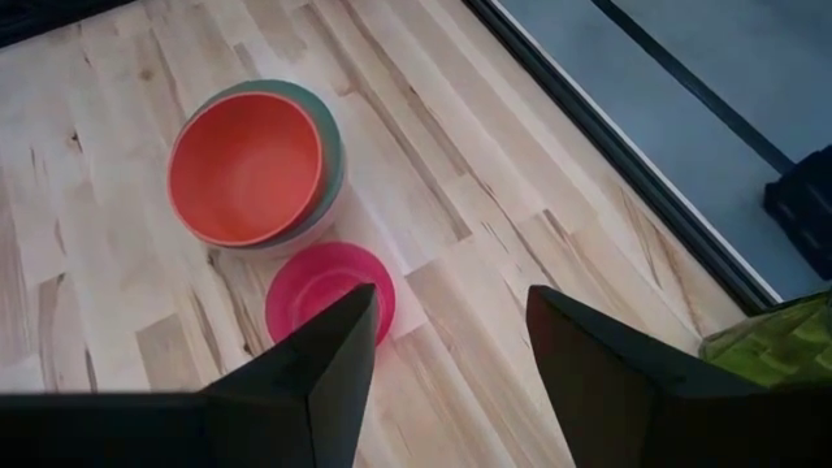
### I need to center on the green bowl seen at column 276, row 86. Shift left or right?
left

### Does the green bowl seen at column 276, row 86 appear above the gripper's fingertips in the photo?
yes

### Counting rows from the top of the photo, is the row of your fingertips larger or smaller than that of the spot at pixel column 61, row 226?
larger

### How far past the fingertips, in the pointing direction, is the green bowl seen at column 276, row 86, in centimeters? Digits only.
34.2

